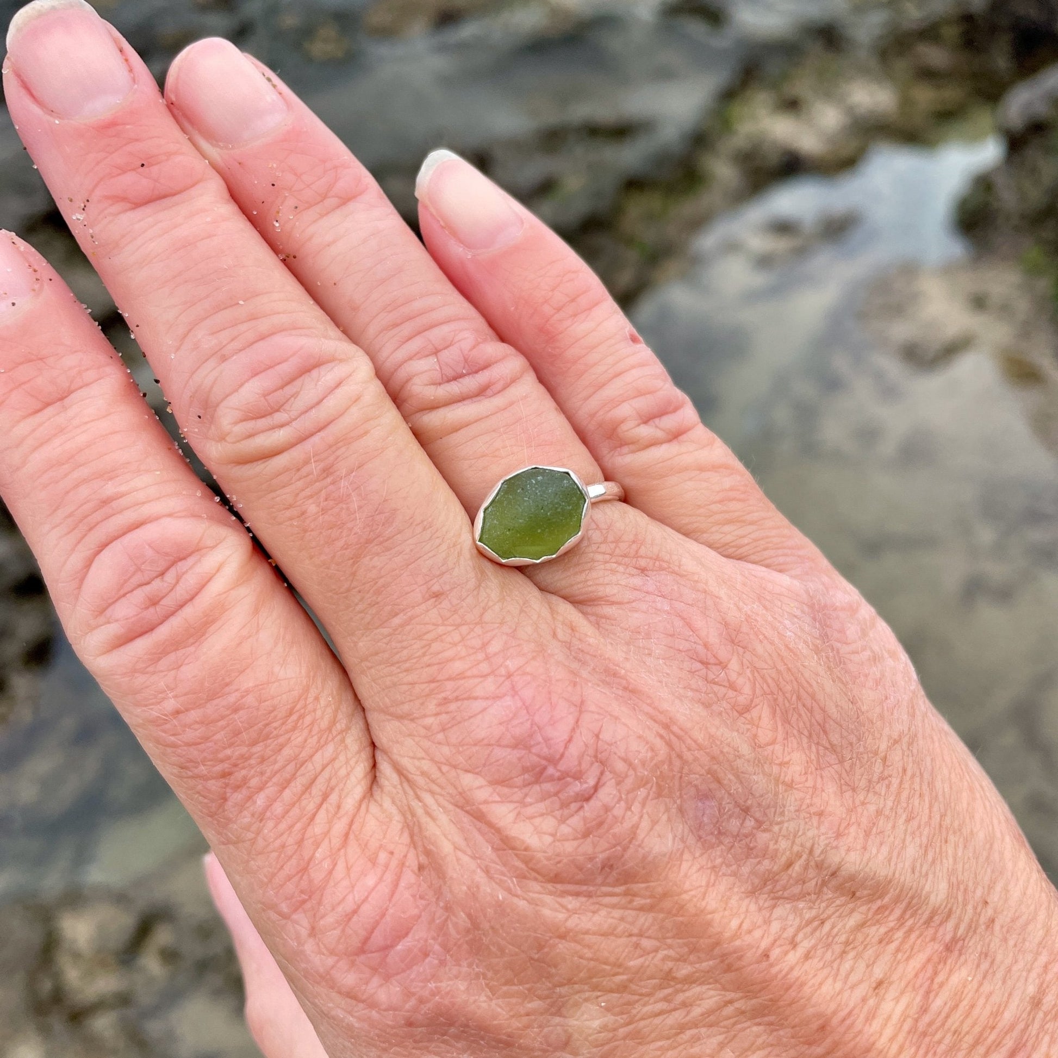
Question: How wide do my fingers need to spread to hold the silver bezel setting?
Answer: 0.013 metres.

Question: What's the depth to the ring?
Answer: 0.122 metres.

